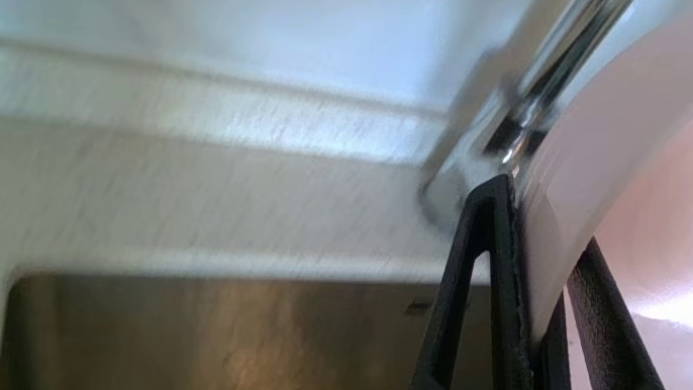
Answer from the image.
Input: What's the distance to point <67, 58> from the camera position?
Options: 0.151m | 0.214m | 0.304m | 0.432m
Output: 0.432m
Input: distance point <338, 372> and point <135, 376>
Options: 0.097m | 0.142m
Output: 0.142m
Input: Between point <67, 58> and point <679, 374>, how far is it?
Options: 0.262m | 0.392m
Output: 0.392m
Input: Compare the depth of point <135, 376> and point <679, 374>. Which is farther?
Options: point <679, 374> | point <135, 376>
Output: point <135, 376>
Input: What's the camera's distance to point <338, 372>?
Options: 0.345m | 0.504m
Output: 0.504m
